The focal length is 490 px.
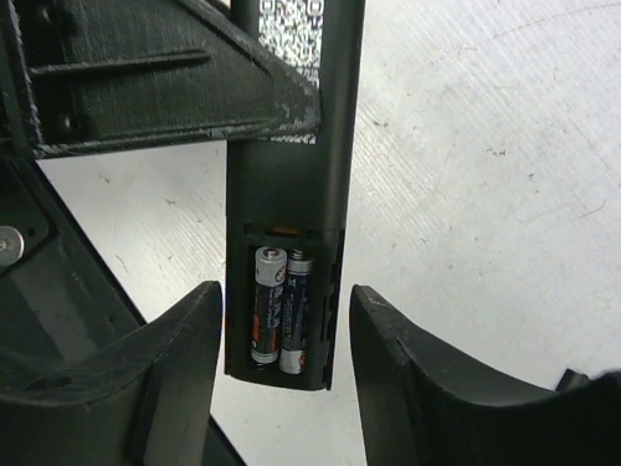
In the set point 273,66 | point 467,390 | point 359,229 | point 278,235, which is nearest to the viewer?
point 467,390

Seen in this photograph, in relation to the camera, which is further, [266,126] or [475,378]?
[266,126]

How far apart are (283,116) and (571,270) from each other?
0.860ft

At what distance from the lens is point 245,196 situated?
0.509 feet

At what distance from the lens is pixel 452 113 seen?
0.331 meters

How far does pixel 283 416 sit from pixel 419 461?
0.286m

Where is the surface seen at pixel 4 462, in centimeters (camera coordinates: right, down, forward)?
(-2.7, 2.0, 4.2)

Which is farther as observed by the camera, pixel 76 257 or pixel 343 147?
pixel 76 257

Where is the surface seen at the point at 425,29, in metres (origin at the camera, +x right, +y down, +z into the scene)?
(0.078, -0.139, 0.334)

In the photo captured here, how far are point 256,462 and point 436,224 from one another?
0.207m

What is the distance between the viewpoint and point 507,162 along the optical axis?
0.328 meters

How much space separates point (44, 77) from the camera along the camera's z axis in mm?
134

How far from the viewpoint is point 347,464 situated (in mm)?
334

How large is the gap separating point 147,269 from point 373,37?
227 millimetres

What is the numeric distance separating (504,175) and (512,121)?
0.120 feet

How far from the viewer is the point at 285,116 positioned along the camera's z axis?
0.139 m

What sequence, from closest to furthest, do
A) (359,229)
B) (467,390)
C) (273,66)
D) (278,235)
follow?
(467,390) → (273,66) → (278,235) → (359,229)

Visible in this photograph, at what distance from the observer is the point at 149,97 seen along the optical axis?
142 millimetres

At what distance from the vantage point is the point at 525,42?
328 mm

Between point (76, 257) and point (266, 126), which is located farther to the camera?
point (76, 257)

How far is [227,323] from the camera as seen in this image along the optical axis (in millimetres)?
170

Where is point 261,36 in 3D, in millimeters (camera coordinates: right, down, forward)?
(-14, -57, 141)

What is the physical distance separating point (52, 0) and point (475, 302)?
288 mm
